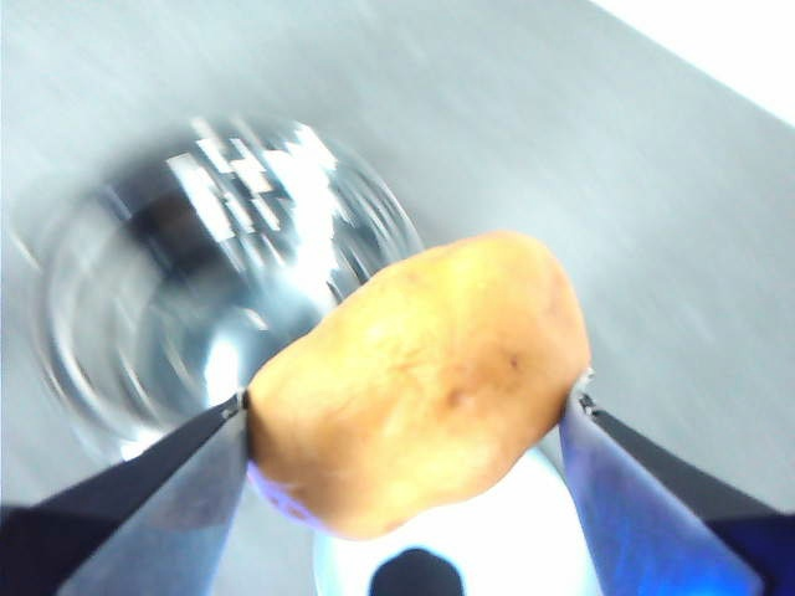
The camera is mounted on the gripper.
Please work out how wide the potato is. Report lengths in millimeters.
50
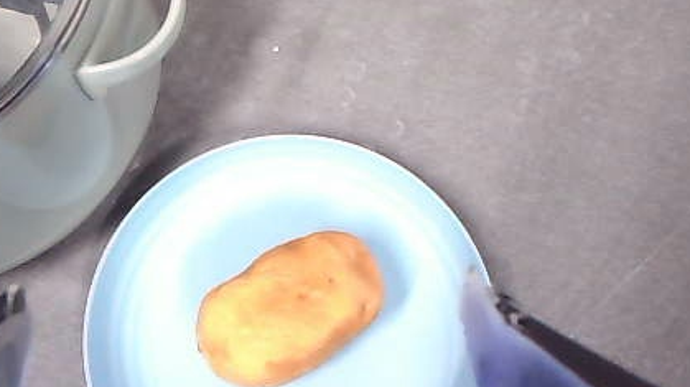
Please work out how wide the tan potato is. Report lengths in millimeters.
54
